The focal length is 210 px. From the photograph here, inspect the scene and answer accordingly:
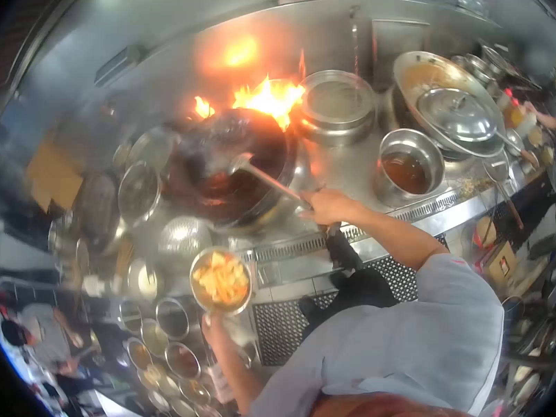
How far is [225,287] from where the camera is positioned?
1.649ft

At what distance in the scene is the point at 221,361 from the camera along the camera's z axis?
15.35 inches

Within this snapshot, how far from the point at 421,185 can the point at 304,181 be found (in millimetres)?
473

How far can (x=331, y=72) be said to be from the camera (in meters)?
0.75

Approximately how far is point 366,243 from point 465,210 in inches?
17.69

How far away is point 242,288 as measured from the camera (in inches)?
20.13

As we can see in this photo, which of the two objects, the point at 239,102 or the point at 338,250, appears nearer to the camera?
the point at 338,250

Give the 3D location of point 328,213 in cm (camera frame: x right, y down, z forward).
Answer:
(10.1, 1.2, 42.5)

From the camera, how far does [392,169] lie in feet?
2.36

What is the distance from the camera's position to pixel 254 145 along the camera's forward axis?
761 mm

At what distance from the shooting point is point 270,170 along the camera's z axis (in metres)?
0.77

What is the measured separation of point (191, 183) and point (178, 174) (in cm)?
6.5

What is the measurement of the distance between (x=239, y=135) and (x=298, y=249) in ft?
1.57

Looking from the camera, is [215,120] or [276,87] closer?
[276,87]

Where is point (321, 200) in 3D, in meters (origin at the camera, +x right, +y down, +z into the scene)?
(0.090, -0.015, 0.431)

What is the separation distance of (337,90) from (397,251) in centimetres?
65.1

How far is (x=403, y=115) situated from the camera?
70.0cm

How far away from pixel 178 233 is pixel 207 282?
374 millimetres

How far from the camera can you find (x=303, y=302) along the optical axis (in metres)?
1.65

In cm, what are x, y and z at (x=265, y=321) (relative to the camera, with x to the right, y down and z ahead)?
(-9.5, 77.7, 131.7)
